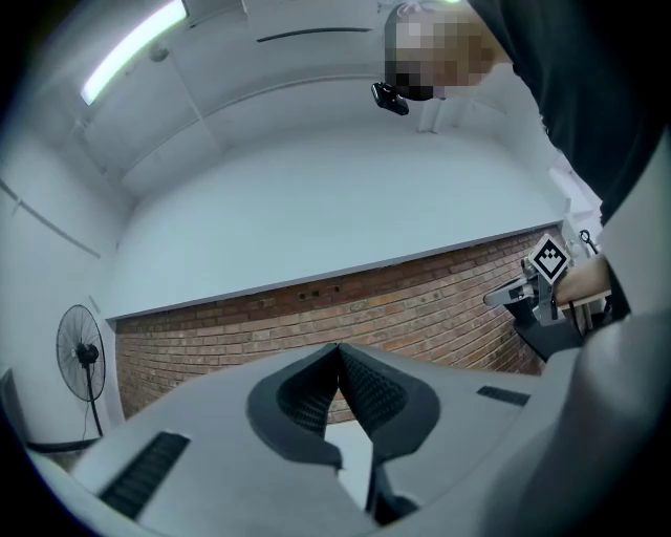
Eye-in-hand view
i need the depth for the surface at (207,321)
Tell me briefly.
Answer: Roughly 794mm.
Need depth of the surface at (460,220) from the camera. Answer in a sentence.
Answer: That's 822mm.
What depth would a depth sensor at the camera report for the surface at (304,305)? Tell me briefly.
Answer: 823mm or so.
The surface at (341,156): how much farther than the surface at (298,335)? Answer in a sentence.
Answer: My estimate is 276mm.
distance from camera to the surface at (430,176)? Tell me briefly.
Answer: Depth: 955mm.
